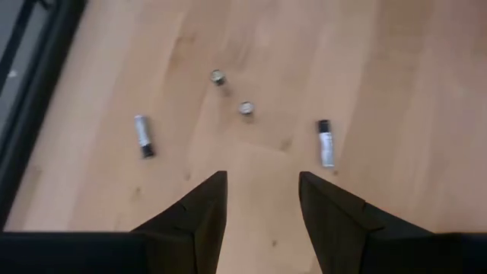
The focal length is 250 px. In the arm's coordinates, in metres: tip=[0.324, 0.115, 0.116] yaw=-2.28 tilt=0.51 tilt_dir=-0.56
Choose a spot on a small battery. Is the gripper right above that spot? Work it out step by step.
Small battery: pixel (141, 119)
Spot straight below the gripper: (267, 180)
Error right in the image ≈ -0.122 m
Error up in the image ≈ 0.058 m
Image right, in the arm's axes = (cos(yaw), sin(yaw)) = (cos(-2.28), sin(-2.28)) = (-0.651, -0.759)
Image up, in the arm's axes = (-sin(yaw), cos(yaw)) = (0.759, -0.651)
Move = error right × image right + error up × image up = -0.122 × (-0.651, -0.759) + 0.058 × (0.759, -0.651) = (0.123, 0.055) m
New position = tip + move = (0.324, 0.115) + (0.123, 0.055) = (0.447, 0.170) m
Distance to move = √(0.123² + 0.055²) = 0.135 m
Lined up (within 0.02 m)? 0.135 ≥ 0.02, so no
